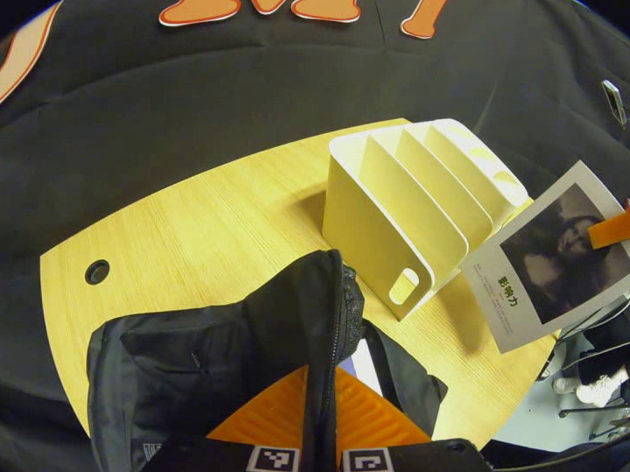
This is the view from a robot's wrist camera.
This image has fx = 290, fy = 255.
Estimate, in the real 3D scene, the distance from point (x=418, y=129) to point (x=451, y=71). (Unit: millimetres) around 463 mm
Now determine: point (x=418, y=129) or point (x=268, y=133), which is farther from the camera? point (x=268, y=133)
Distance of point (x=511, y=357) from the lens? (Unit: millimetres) around 345 mm
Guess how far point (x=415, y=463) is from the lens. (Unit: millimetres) around 49 mm
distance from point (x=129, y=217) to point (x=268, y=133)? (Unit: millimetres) around 366 mm
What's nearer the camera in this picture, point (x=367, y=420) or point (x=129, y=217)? point (x=367, y=420)
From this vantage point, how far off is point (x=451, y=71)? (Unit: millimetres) around 647 mm
